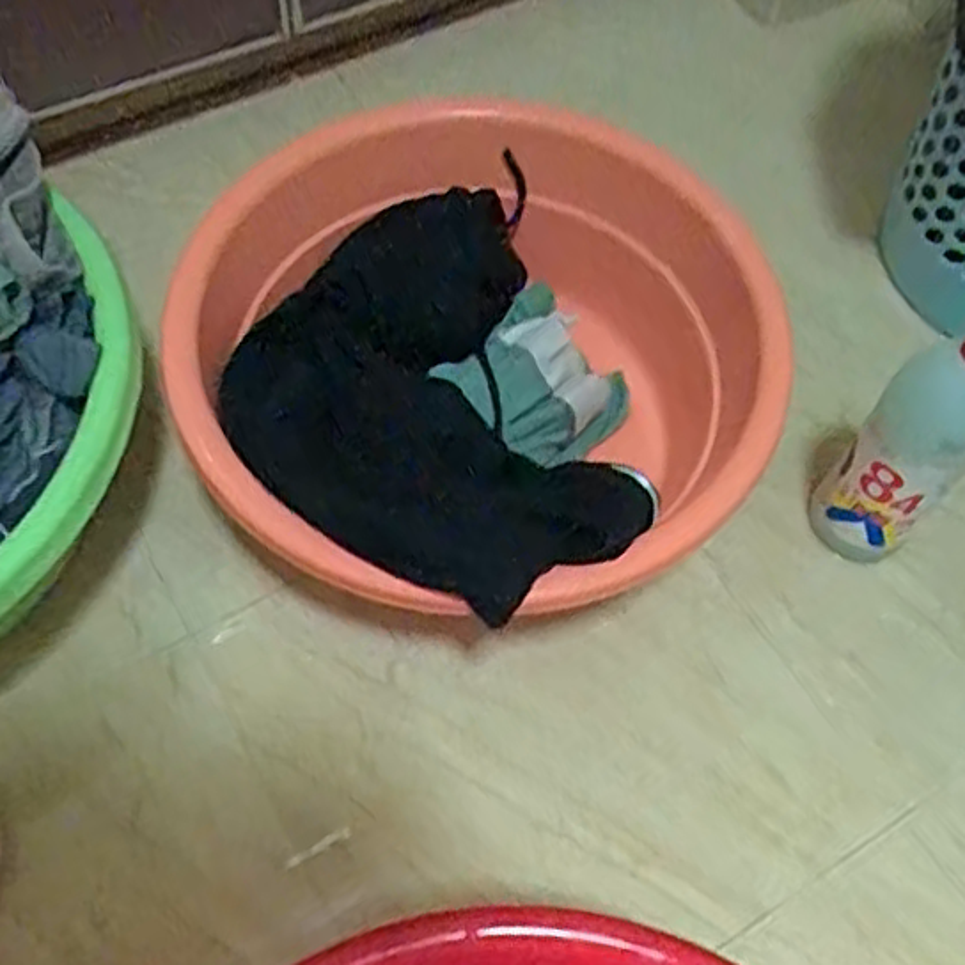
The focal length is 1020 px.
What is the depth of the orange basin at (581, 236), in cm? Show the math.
Opposite edges: (158, 358), (792, 358)
Real size ~ 38.8 cm
Size in the image = 792 - 158 = 634 px
Depth = focal length * real size / size in the image = 1020 * 38.8 / 634 = 62.4 cm
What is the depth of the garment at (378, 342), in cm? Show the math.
Opposite edges: (338, 244), (517, 610)
Real size ~ 25.0 cm
Size in the image = sqrt((517 - 338)**2 + (610 - 244)**2) = 407 px
Depth = focal length * real size / size in the image = 1020 * 25.0 / 407 = 62.7 cm
